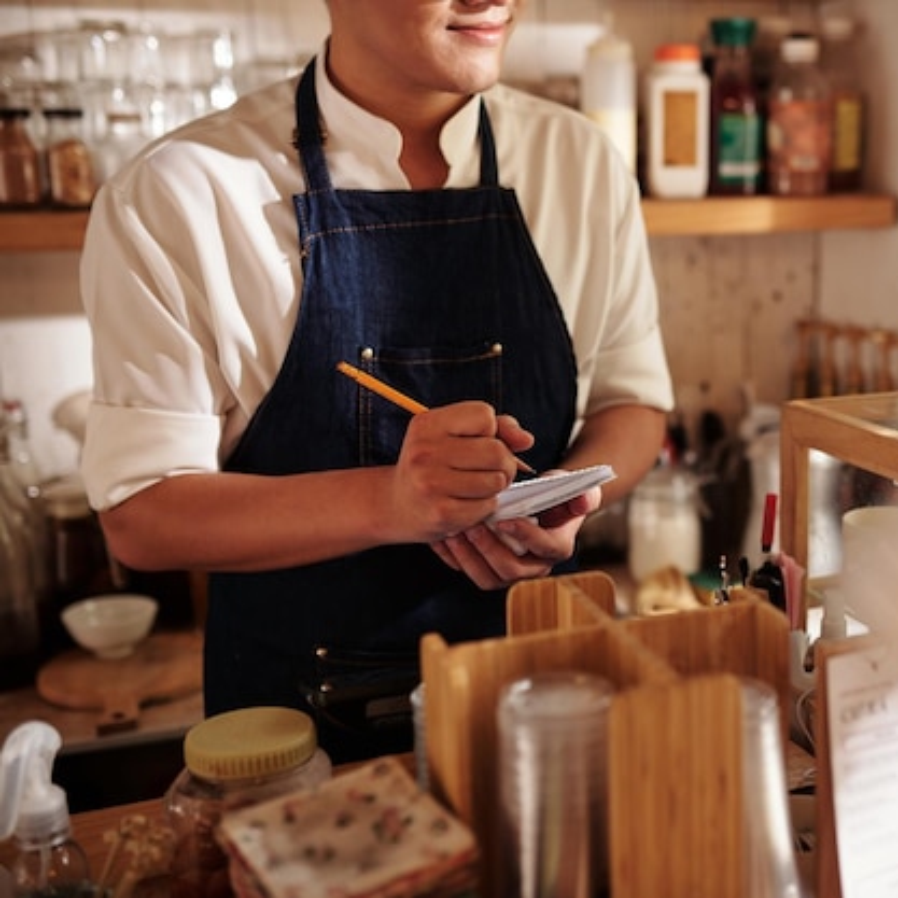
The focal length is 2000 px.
How distant is point 358,268 from the white bottle at 677,123? Use m. Roughly is fine.
Best guess: 0.7 m.
How far away from the viewer does the bottle with label at 735,113 sit? Use m. Roughly is fine.
Looks like 2.4 m.
Which is farther out, the white bottle at 677,123 or the yellow pencil at 399,399?
The white bottle sits farther back.
camera to the wooden tray at 123,679 distance pls
Use m. Roughly is fine.
Depth: 2.2 m.
I'm checking: point 283,119 further than 4 m from the camera?
No
